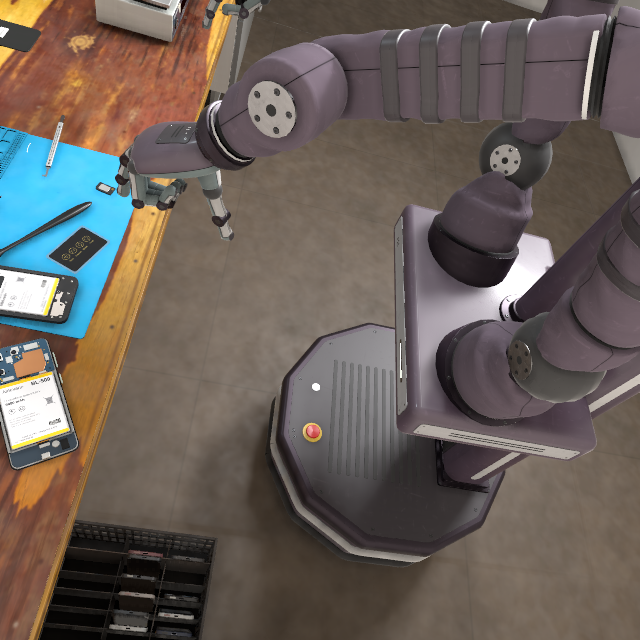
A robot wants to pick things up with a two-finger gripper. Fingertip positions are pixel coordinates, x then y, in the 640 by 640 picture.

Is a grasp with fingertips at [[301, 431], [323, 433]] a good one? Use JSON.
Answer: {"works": true}

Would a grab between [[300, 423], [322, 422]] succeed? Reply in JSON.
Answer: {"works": false, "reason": "slips"}

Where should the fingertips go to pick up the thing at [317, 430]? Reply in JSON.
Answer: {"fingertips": [[309, 418], [315, 446]]}

